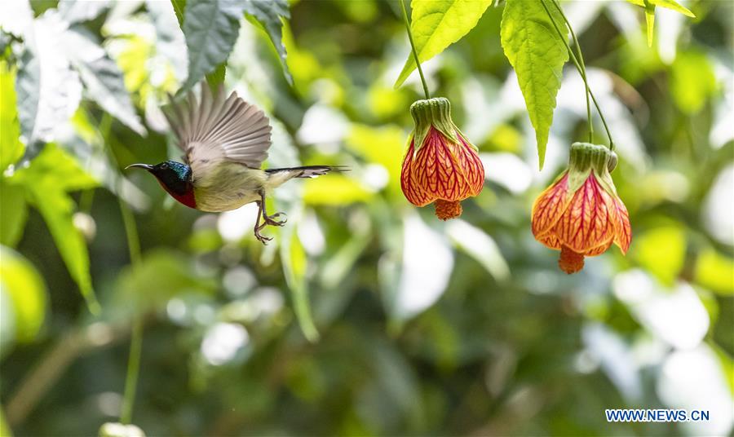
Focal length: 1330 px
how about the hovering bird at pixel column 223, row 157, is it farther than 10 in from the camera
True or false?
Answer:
True
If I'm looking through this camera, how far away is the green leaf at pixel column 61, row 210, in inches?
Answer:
26.2 in
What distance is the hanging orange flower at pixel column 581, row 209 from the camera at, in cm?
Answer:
51.7 cm
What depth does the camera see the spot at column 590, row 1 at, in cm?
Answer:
93.8 cm
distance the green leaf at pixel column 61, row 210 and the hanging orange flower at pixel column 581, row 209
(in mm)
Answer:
279 mm
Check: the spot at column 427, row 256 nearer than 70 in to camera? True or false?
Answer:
True
